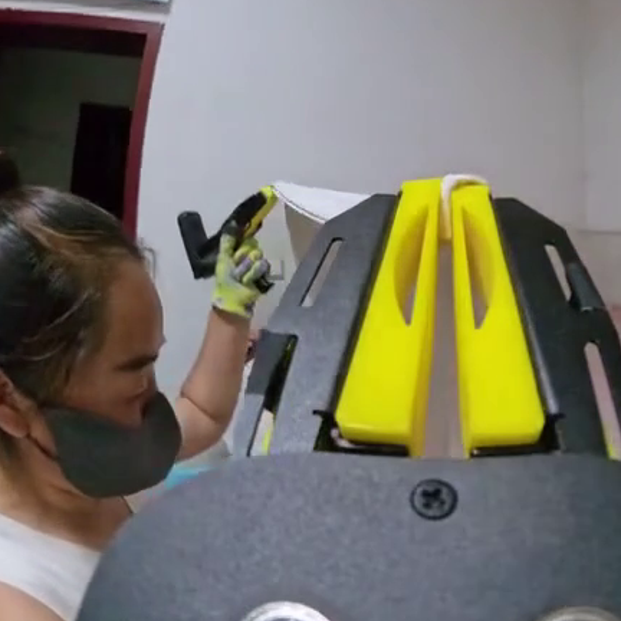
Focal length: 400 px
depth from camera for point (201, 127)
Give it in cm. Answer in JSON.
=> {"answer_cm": 160.9}
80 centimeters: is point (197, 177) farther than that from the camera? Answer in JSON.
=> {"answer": true}
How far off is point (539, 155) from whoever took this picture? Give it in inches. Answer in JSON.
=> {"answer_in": 70.6}
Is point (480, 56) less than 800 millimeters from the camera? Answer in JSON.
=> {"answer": false}
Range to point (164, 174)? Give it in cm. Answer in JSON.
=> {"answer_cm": 165.3}
